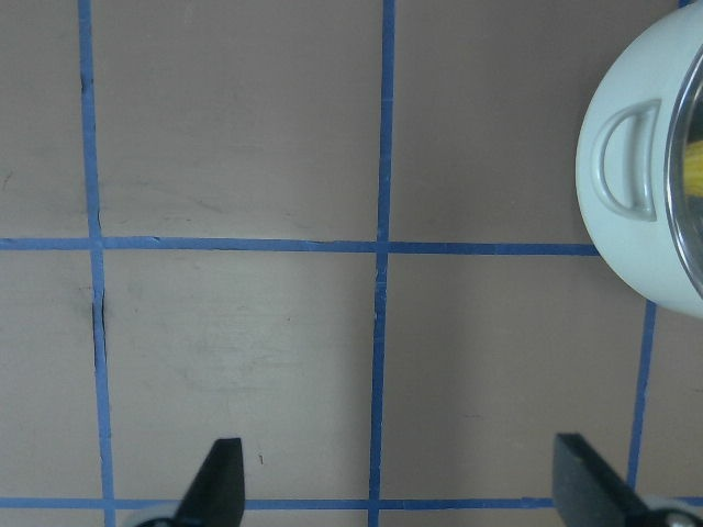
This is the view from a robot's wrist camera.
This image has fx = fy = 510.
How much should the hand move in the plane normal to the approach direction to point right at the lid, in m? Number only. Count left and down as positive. -0.183, -0.086
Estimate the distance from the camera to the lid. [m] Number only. 0.304
